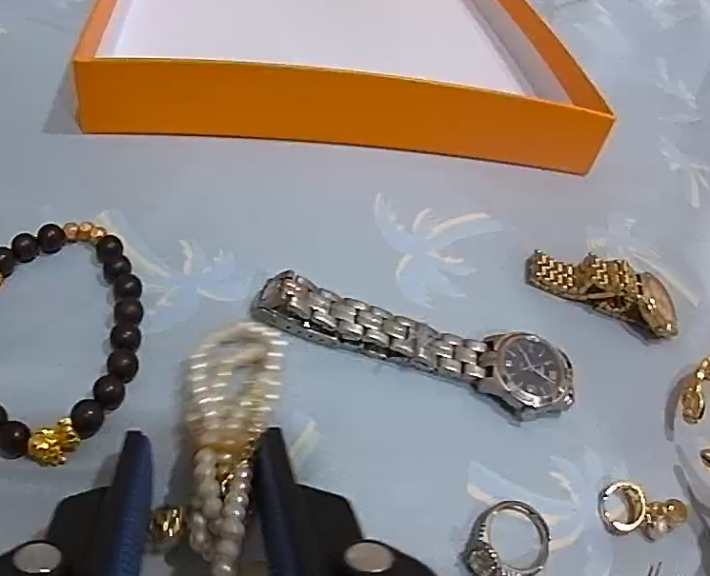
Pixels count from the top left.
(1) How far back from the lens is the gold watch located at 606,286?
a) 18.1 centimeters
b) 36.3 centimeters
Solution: a
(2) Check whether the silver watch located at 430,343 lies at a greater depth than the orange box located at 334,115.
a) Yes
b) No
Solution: b
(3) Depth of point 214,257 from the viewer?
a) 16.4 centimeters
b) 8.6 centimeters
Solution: a
